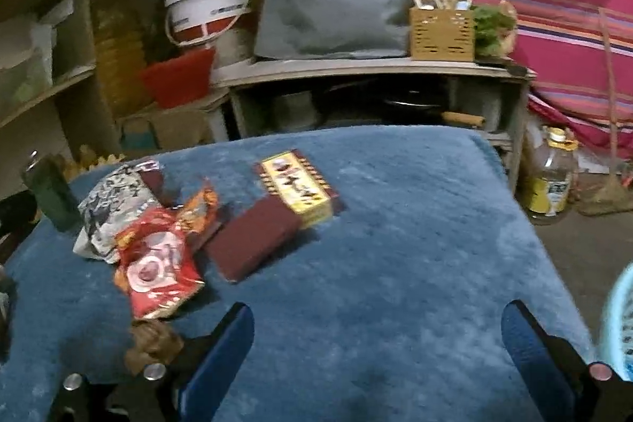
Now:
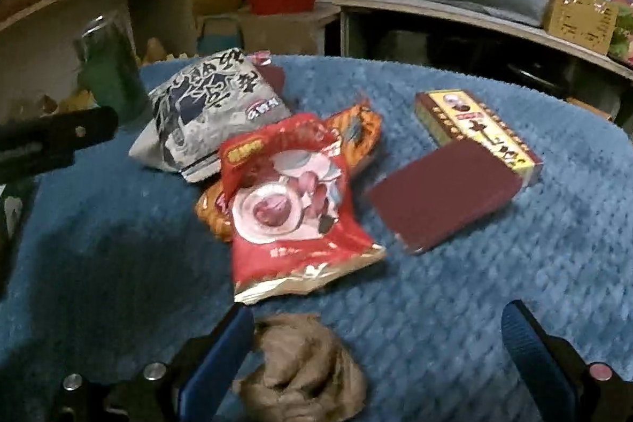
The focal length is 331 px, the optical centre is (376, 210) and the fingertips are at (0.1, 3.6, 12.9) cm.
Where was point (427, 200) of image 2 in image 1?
[237, 246]
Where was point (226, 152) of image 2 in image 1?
[117, 241]
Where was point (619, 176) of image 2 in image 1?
[431, 180]
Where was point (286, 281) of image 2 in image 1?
[158, 311]
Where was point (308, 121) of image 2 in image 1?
[158, 213]
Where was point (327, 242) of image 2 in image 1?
[178, 284]
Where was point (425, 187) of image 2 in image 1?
[236, 238]
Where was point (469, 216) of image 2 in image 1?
[262, 251]
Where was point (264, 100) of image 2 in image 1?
[145, 200]
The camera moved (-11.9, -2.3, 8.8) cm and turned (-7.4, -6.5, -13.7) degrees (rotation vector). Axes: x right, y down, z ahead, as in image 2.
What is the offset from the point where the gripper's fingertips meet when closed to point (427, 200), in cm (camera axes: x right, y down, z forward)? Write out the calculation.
Match in image 1: (237, 246)
Lens distortion: too large to triangulate
Depth by eye ≈ 19.1 cm
Right of the camera = (x − centre x) × depth ÷ focal length = (427 − 376) × 19.1 ÷ 331 = 2.9 cm
Down from the camera = (y − centre y) × depth ÷ focal length = (200 − 210) × 19.1 ÷ 331 = -0.6 cm
Offset = (right, down, depth) − fingertips = (2.9, -0.6, 19.1) − (0.1, 3.6, 12.9) = (2.8, -4.2, 6.2) cm
Is that point where the fingertips would close? no
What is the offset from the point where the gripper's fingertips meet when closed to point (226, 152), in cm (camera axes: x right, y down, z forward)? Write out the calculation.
Match in image 1: (117, 241)
Lens distortion: too large to triangulate
Depth by eye ≈ 15.9 cm
Right of the camera ≈ -7.9 cm
Down from the camera ≈ -3.1 cm
Offset = (right, down, depth) − fingertips = (-7.9, -3.1, 15.9) − (0.1, 3.6, 12.9) = (-8.0, -6.7, 3.0) cm
Is that point where the fingertips would close? no
